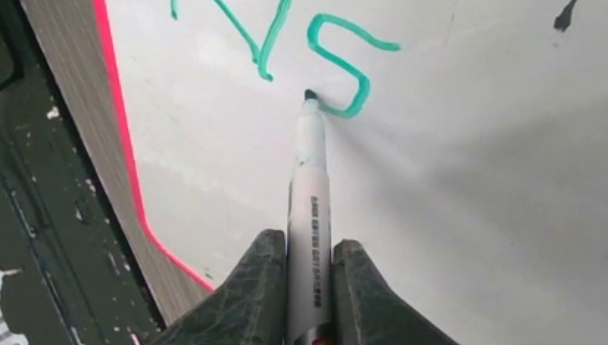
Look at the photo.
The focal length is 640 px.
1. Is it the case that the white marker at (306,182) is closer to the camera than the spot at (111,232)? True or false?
True.
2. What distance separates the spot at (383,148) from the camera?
Close to 18.1 centimetres.
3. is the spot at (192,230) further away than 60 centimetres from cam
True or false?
False.
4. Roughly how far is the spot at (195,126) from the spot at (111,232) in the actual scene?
Around 20.1 centimetres, point to point.
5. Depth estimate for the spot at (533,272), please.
About 17.5 centimetres from the camera.
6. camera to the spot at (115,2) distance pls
22.1 centimetres from the camera.
